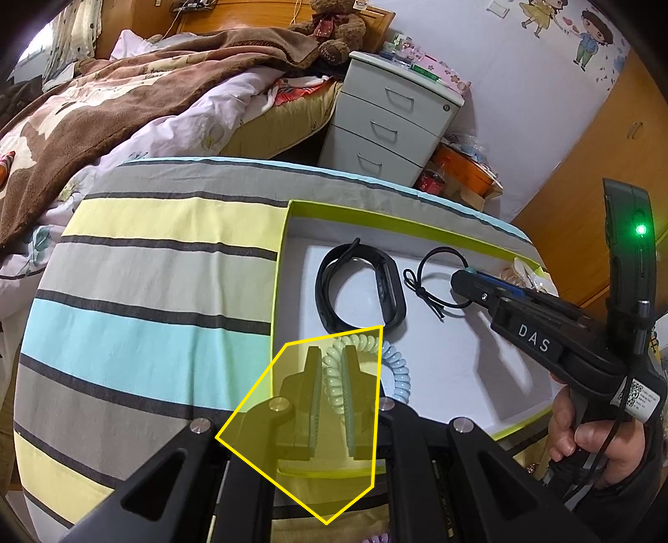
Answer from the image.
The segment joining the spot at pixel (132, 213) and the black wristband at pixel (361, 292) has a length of 7.4 inches.
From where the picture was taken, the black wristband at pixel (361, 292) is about 6.6 inches away.
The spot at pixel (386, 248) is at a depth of 7.5 inches.
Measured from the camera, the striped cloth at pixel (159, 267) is 5.4 inches away.
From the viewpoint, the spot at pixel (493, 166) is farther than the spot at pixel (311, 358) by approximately 35.6 inches.
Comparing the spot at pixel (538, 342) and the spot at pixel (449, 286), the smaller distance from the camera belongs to the spot at pixel (538, 342).
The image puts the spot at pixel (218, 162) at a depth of 8.0 inches.
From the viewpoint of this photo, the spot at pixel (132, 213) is 5.9 inches away.
